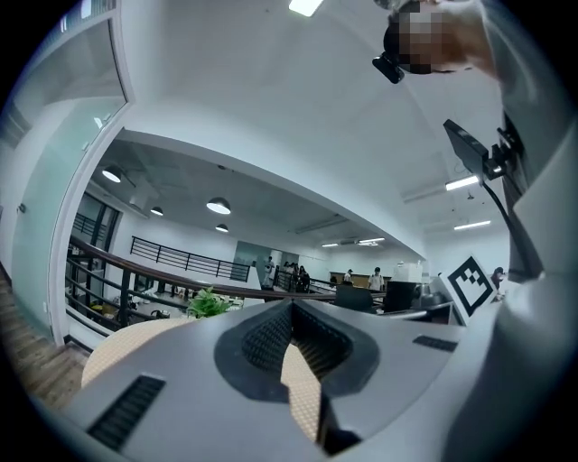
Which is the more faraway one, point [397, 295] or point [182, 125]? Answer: point [397, 295]
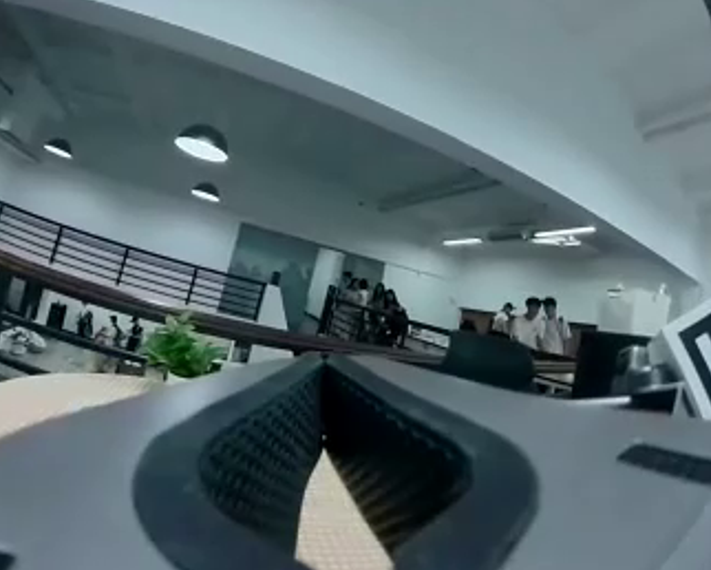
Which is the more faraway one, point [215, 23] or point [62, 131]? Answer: point [62, 131]
